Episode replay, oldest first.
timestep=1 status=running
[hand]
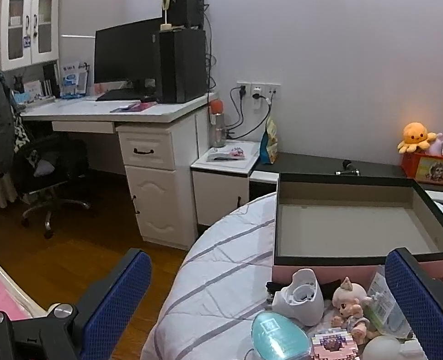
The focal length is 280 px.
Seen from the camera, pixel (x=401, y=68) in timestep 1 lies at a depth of 116 centimeters.
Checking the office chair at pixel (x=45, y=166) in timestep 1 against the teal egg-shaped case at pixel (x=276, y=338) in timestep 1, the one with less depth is the teal egg-shaped case.
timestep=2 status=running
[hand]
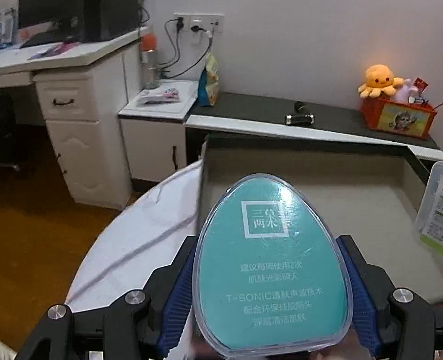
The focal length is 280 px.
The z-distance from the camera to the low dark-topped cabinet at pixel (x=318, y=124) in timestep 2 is 113 centimeters.
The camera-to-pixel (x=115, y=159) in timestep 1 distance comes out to 213 centimeters.
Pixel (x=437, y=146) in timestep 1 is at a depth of 109 centimeters.
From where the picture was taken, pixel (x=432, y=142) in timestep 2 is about 107 centimeters away.
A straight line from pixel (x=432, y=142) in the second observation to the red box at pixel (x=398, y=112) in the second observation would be 26 centimeters long.
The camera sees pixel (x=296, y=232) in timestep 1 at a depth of 44 centimeters.
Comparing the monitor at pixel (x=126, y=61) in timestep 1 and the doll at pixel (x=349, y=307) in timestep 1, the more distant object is the monitor.
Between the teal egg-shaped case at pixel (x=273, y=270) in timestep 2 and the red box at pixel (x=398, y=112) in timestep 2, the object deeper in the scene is the red box.
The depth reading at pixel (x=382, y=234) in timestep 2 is 28 centimeters.
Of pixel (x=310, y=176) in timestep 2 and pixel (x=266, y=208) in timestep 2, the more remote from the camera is pixel (x=310, y=176) in timestep 2.
